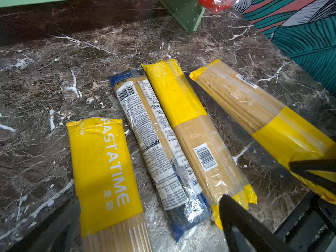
The PASTATIME pack at 103,170 lies roughly twelve centimetres from the fingertips.
